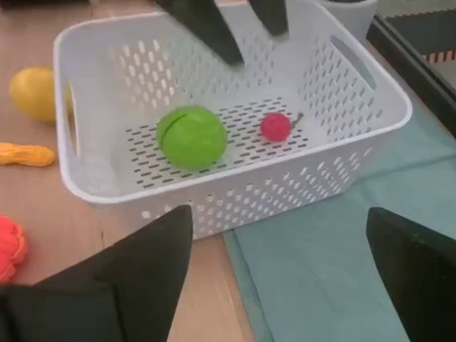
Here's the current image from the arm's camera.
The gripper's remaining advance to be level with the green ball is 12.2 centimetres.
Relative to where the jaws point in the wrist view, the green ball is 0.7 centimetres up.
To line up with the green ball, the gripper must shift left.
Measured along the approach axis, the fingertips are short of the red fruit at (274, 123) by 16.3 centimetres.
